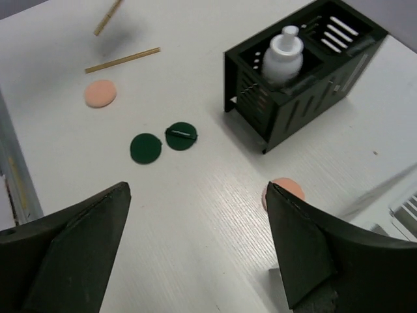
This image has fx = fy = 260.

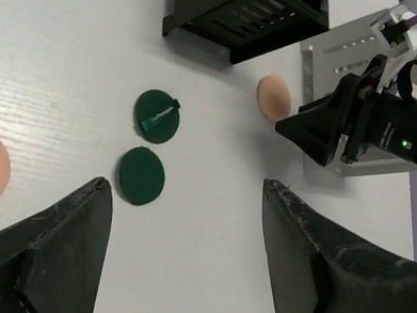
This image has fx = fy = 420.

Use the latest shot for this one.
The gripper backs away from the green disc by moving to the right.
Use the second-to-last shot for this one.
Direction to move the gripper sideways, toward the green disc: left.
